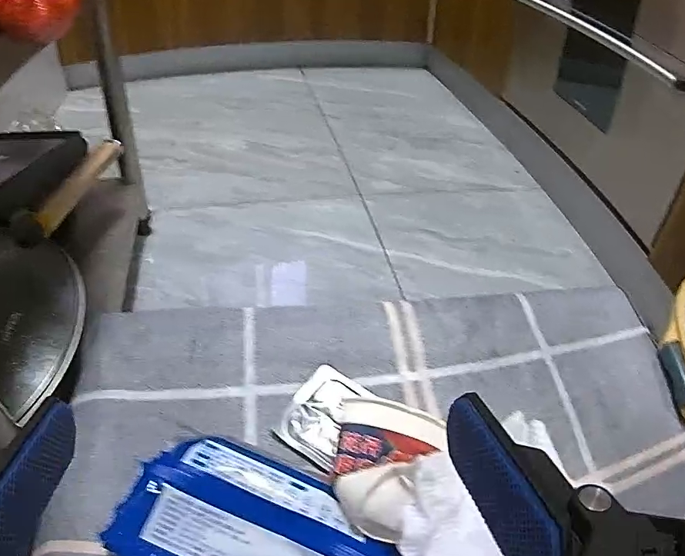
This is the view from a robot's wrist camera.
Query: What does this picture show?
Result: It shows a kitchen floor with a grey checked mat, where a blue packet, a crumpled paper cup, white tissue and a silvery packet lie near the gripper.
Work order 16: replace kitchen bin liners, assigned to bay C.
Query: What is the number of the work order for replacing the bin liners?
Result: Work order 16.
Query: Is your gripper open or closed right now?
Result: The gripper is open.
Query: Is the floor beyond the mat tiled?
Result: Yes, it is tiled.
Query: Camera distance of the blue wipes packet at column 248, row 531? Use a full sentence.
Result: Measured from the camera, the blue wipes packet at column 248, row 531 is 23 centimeters away.
Query: what depth is the point at column 162, row 427 at
Use a full sentence.
Result: Seen from the camera, the point at column 162, row 427 lies at a depth of 30 centimeters.
